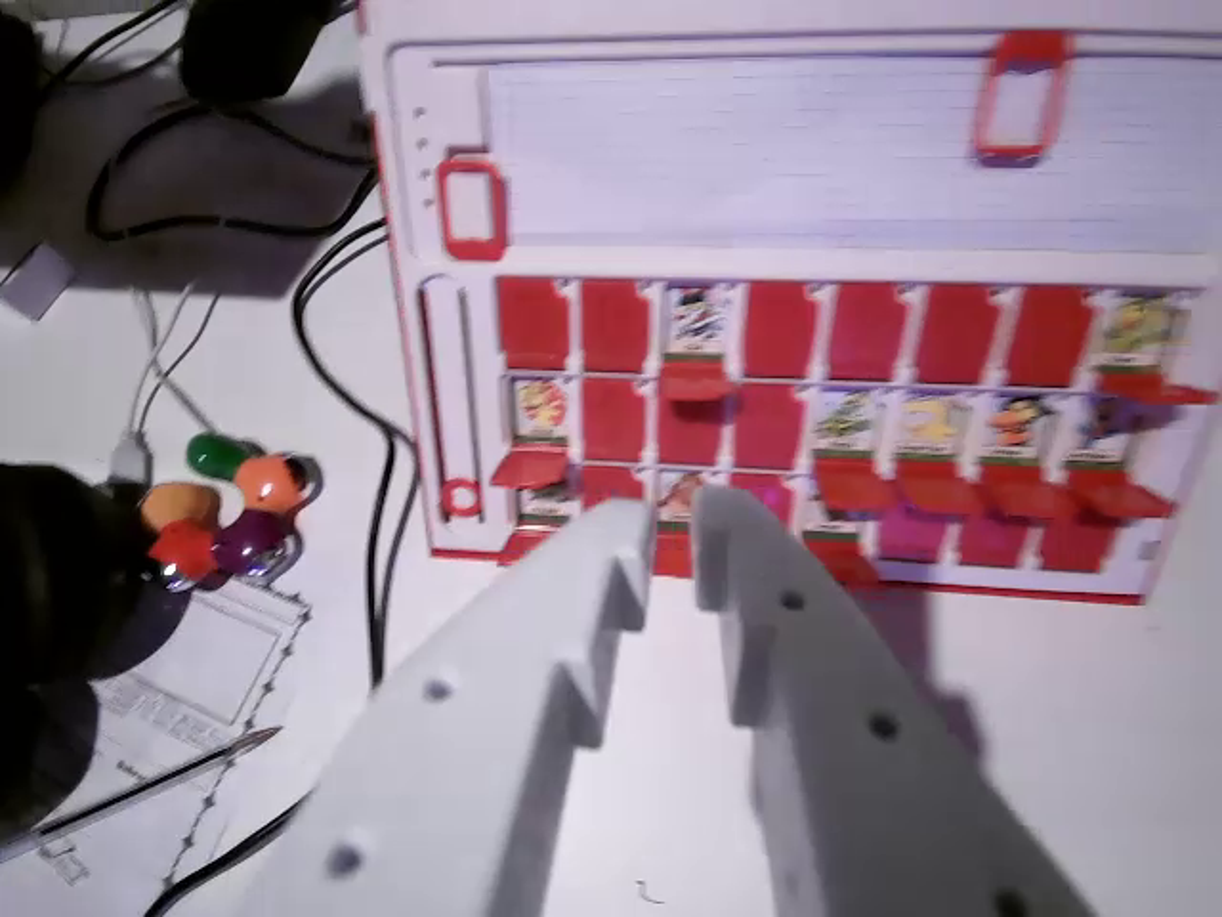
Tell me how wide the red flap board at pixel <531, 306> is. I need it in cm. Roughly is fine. roughly 3 cm
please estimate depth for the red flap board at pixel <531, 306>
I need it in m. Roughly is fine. roughly 0.26 m
